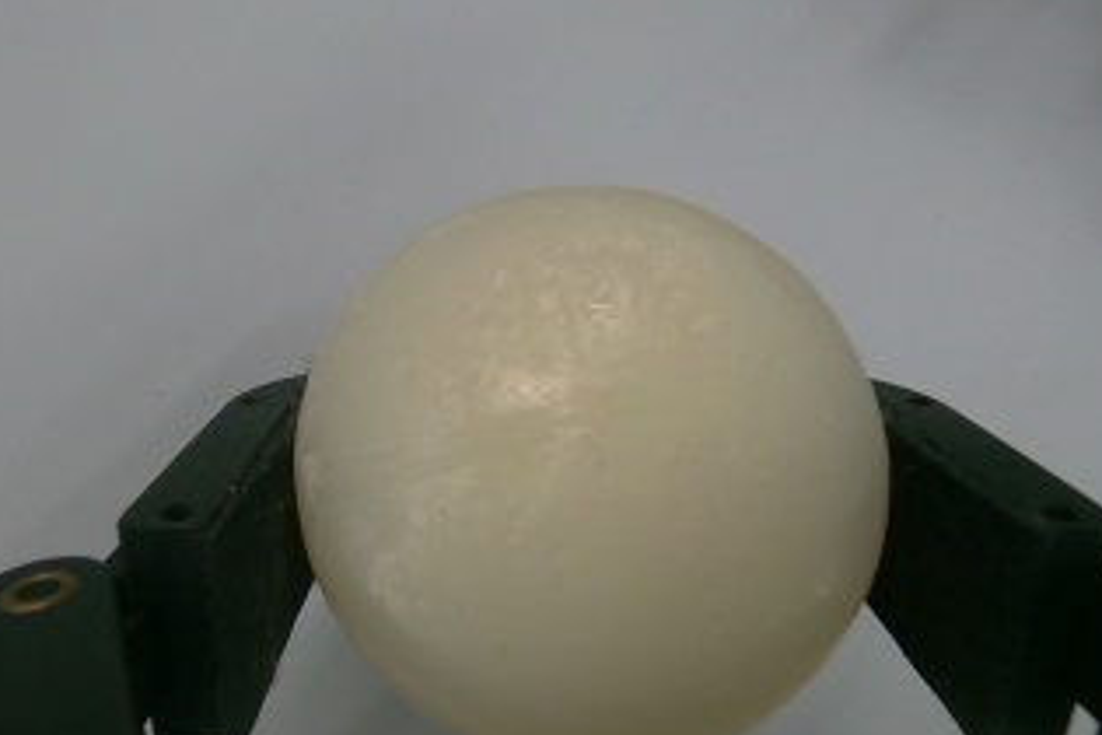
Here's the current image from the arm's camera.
Question: please estimate depth for the ball at (592, 463)
Give it in cm.
Answer: Looks like 6.7 centimetres.

Question: Is the ball at (592, 463)'s width under 3 centimetres? Return a boolean.
Answer: False

